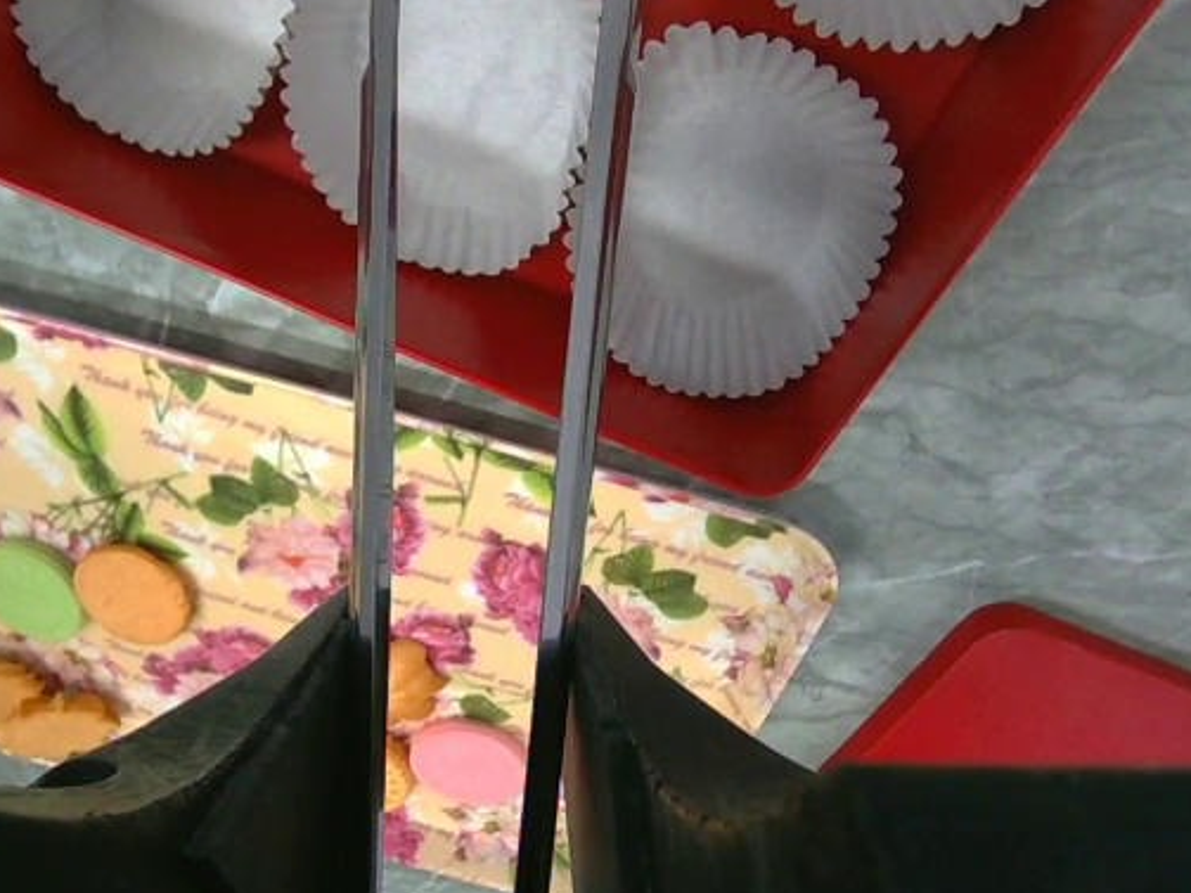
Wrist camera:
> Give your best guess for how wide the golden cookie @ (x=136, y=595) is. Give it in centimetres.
4.2 centimetres.
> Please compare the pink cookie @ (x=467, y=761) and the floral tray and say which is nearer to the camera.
The floral tray.
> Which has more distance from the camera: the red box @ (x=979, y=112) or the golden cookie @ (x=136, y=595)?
The golden cookie.
